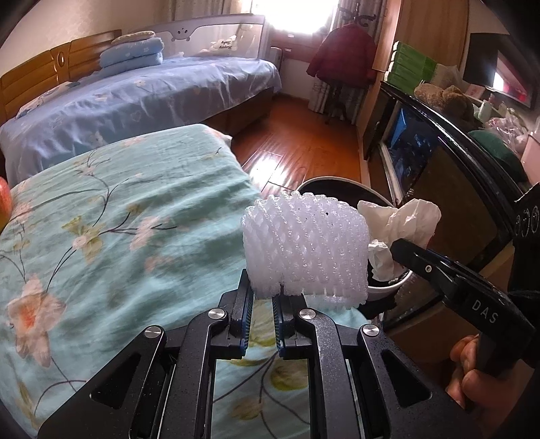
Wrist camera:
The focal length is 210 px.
Give a pixel on any bin, and its distance along the optical axis in centimetres.
Answer:
338,184, 32.5 cm
Looking at this photo, what's the depth of the floral teal bedcover @ 118,220? (Unit: centimetres)
Answer:
About 18.7 cm from the camera.
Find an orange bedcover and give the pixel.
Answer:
I'd need a view that shows the orange bedcover, and this one doesn't.
Is the spot at 338,205 at less than 6 cm from the camera?
Answer:
no
Where in the image do you see a blue bed, and how far from the camera (in centimetres)?
Answer:
135,101, 44.9 cm
